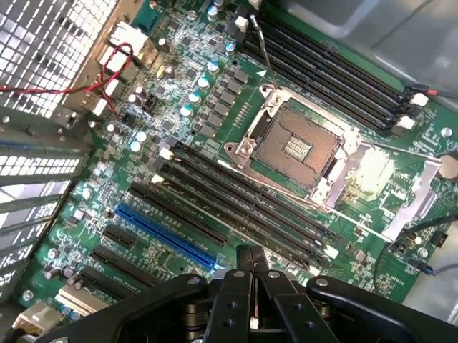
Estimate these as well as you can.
<question>Looking at the picture, what's the actual width of the square processor socket (m)? Reply in plain English.</question>
<answer>Around 0.057 meters, I'd say.</answer>
<question>Let me check the distance from the green board at [113, 167] to the green motherboard at [381, 189]. [m] Reply in plain English.</question>
<answer>Best guess: 0.221 meters.</answer>
<question>Estimate how far from the lens the green motherboard is. [m] Reply in plain English.</question>
<answer>Maybe 0.230 meters.</answer>
<question>Estimate depth: the green board. [m] Reply in plain English.</question>
<answer>Close to 0.233 meters.</answer>
